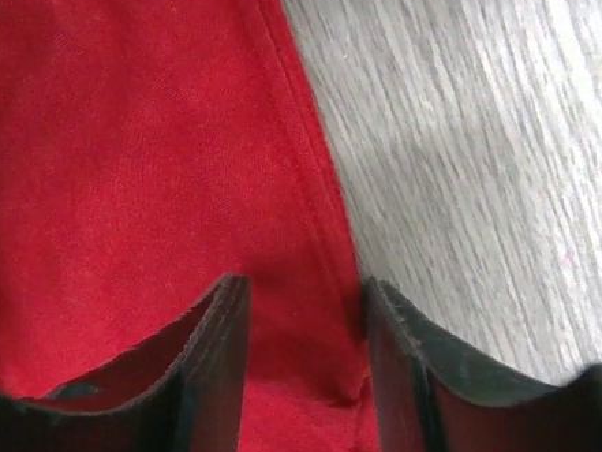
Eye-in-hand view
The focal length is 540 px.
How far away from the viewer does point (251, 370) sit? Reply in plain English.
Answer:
Point (251, 370) is at a depth of 16.2 cm.
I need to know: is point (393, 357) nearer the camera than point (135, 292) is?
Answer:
Yes
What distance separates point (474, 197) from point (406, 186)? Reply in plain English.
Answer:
The Euclidean distance from point (474, 197) to point (406, 186) measures 1.8 cm.
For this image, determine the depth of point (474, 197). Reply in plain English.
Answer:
The z-distance from the camera to point (474, 197) is 13.6 cm.
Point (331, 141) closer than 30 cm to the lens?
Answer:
Yes
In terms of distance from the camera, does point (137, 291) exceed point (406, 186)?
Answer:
Yes
